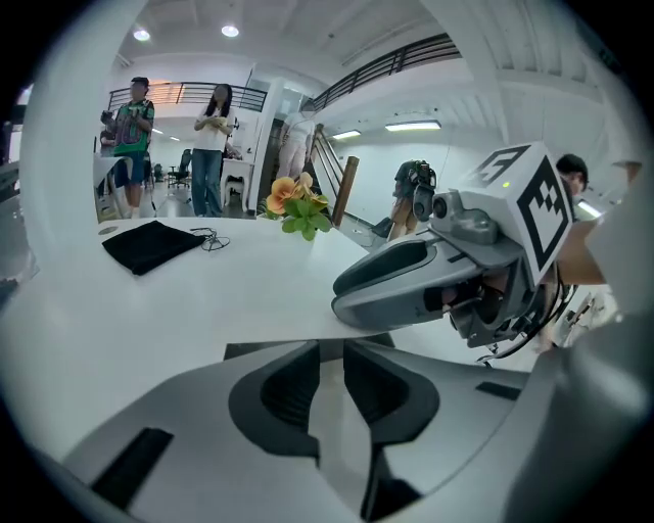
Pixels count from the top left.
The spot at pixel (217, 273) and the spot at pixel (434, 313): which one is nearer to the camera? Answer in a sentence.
The spot at pixel (434, 313) is in front.

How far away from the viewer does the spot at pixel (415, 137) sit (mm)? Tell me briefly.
Roughly 2457 mm from the viewpoint.

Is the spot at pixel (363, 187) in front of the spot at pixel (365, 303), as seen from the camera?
no

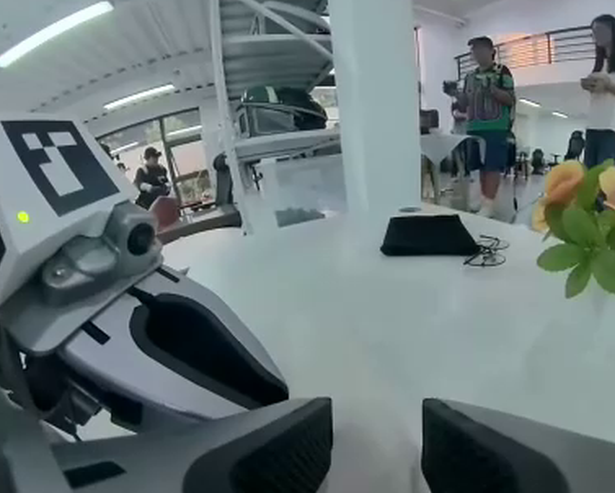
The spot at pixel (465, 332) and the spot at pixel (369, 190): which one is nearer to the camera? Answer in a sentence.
The spot at pixel (465, 332) is in front.

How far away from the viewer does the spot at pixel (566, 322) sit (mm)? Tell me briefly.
Roughly 136 mm from the viewpoint.

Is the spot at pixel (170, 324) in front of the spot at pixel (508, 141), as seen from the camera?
yes

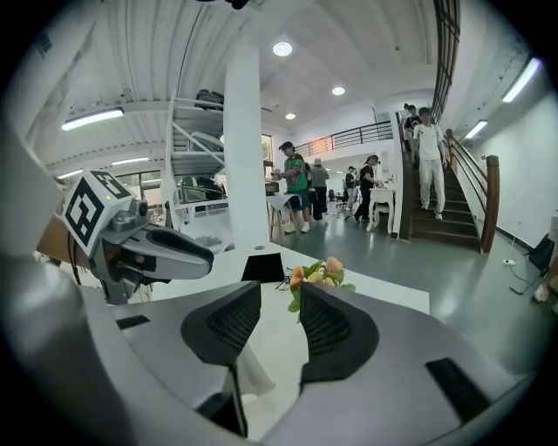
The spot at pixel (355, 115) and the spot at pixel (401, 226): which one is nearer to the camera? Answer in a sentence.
The spot at pixel (401, 226) is in front.

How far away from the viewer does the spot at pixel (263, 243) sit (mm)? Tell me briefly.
Roughly 759 mm from the viewpoint.

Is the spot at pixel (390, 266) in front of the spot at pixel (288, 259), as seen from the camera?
no

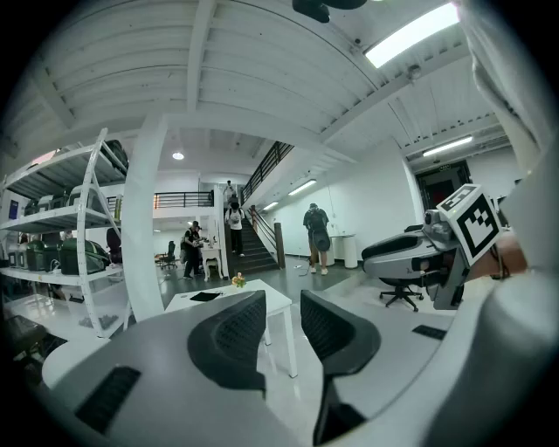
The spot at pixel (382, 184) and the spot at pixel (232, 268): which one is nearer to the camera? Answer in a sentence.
The spot at pixel (382, 184) is in front.

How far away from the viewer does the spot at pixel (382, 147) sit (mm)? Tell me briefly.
Roughly 2114 mm from the viewpoint.

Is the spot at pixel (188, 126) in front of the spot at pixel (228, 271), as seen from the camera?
yes

